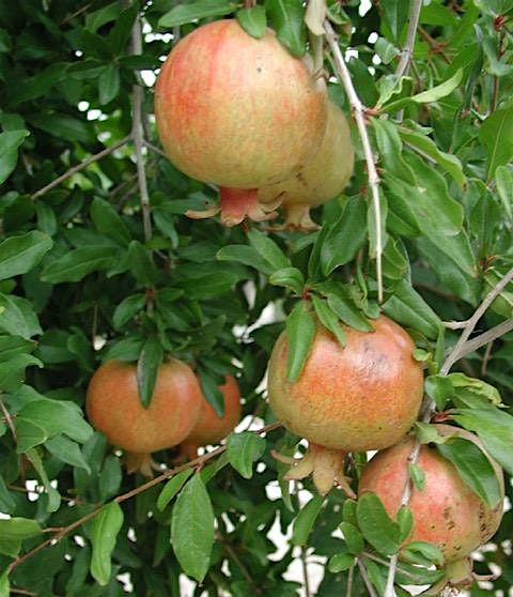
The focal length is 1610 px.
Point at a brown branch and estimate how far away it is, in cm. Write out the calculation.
Pixel: (364, 142)
Edges: (328, 20), (382, 301)
Apparent size = √((382 - 328)² + (301 - 20)²) = 286 px
Actual size ≈ 14.4 cm
Distance from the camera = focal length × actual size / apparent size = 1610 × 14.4 / 286 = 81.1 cm
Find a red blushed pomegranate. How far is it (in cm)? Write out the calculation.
Pixel: (238, 113)
Edges: (206, 26), (266, 216)
Apparent size = √((266 - 206)² + (216 - 26)²) = 199 px
Actual size ≈ 10.6 cm
Distance from the camera = focal length × actual size / apparent size = 1610 × 10.6 / 199 = 85.8 cm
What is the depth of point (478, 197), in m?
0.979
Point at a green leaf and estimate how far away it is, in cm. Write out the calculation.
Pixel: (192, 529)
Edges: (192, 477), (195, 579)
Apparent size = √((195 - 192)² + (579 - 477)²) = 102 px
Actual size ≈ 5.9 cm
Distance from the camera = focal length × actual size / apparent size = 1610 × 5.9 / 102 = 93.1 cm
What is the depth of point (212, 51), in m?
0.848
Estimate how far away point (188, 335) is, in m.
1.162
